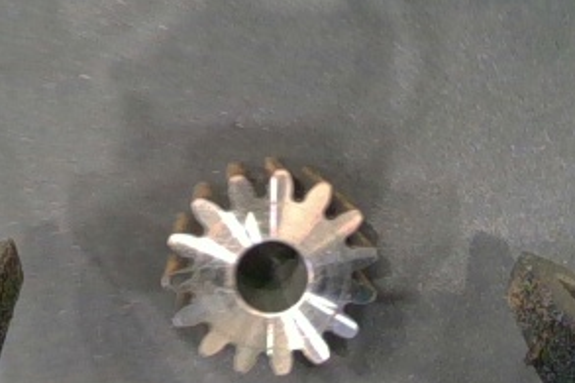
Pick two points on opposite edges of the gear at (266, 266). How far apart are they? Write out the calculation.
Actual span ≈ 4.0 cm
Edges: (177, 224), (345, 304)
Apparent span = √((345 − 177)² + (304 − 224)²) = 186 px
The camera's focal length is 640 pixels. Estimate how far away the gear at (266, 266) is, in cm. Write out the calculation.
Distance = focal length × actual span ÷ apparent span = 640 × 4.0 ÷ 186 = 13.8 cm
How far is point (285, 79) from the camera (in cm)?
13.6
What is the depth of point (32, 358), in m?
0.156
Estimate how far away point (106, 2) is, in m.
0.132
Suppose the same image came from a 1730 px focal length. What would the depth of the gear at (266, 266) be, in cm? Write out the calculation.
Distance = focal length × actual span ÷ apparent span = 1730 × 4.0 ÷ 186 = 37.2 cm
